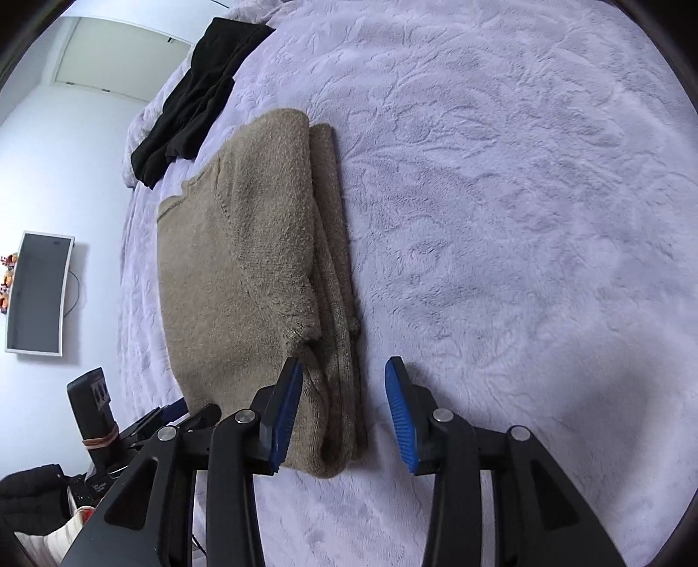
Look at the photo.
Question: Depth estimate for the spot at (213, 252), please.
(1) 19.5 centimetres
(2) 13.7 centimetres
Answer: 1

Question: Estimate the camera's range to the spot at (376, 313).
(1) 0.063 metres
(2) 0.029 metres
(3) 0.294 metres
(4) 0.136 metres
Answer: 4

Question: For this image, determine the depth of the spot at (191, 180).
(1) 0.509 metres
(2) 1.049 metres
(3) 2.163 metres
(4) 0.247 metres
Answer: 4

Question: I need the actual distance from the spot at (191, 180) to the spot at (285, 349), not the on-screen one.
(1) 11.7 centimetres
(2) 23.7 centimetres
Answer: 2

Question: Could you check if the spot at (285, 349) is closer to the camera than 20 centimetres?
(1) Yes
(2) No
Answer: 1

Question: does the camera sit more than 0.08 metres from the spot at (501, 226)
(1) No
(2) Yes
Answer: 2

